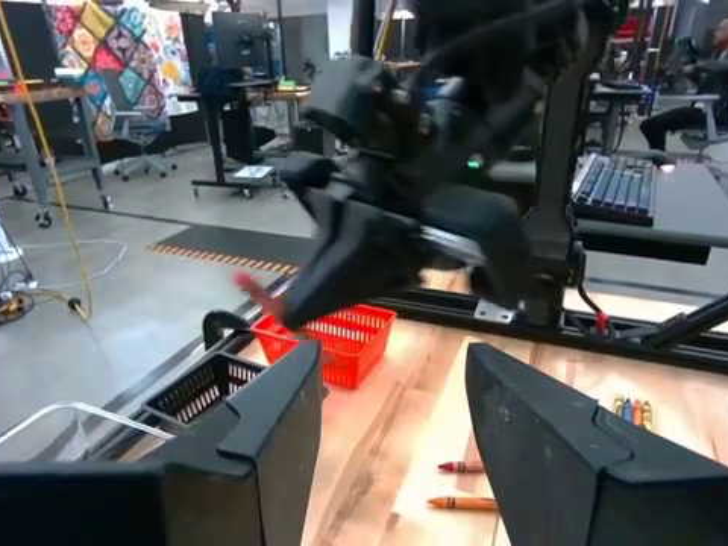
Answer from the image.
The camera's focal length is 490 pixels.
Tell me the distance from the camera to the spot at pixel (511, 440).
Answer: From where the picture was taken, the spot at pixel (511, 440) is about 0.08 m away.
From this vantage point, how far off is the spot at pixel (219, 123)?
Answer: The depth of the spot at pixel (219, 123) is 4.43 m.
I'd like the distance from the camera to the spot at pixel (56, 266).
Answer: The spot at pixel (56, 266) sits 3.10 m from the camera.
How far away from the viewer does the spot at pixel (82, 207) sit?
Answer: The camera's distance to the spot at pixel (82, 207) comes out to 4.31 m.
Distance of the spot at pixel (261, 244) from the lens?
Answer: Seen from the camera, the spot at pixel (261, 244) lies at a depth of 3.37 m.
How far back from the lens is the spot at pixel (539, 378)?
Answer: Seen from the camera, the spot at pixel (539, 378) lies at a depth of 0.09 m.
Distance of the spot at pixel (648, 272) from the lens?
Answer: In this image, the depth of the spot at pixel (648, 272) is roughly 2.60 m.
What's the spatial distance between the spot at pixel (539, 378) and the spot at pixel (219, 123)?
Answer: Between the spot at pixel (539, 378) and the spot at pixel (219, 123), the distance is 4.76 m.
